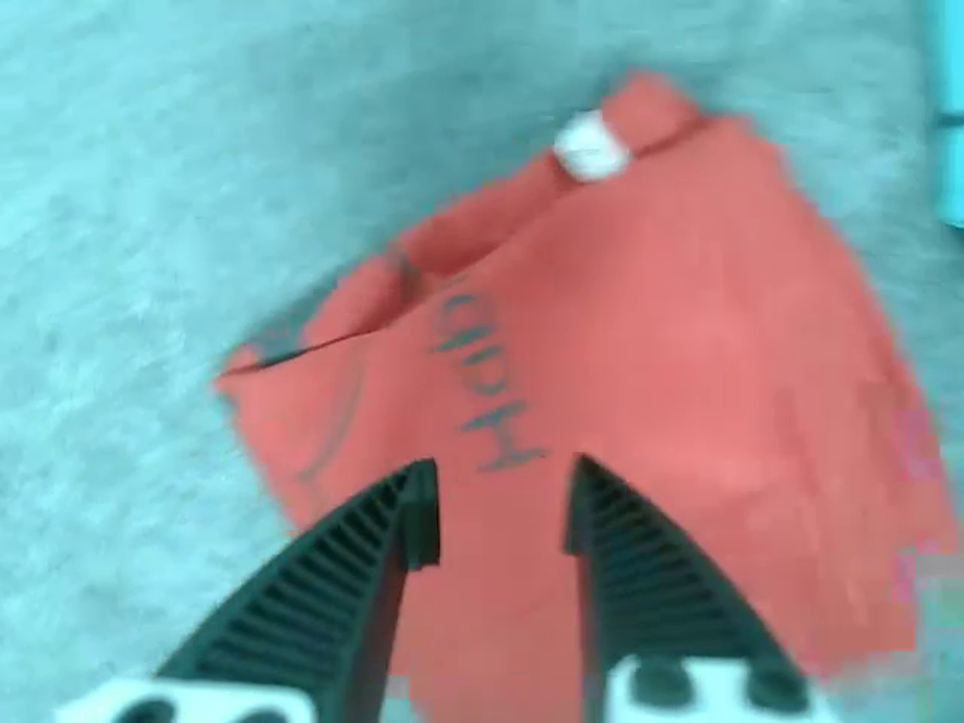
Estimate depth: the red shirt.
about 17.5 cm
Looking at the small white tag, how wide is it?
about 1.3 cm
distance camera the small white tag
about 16.3 cm
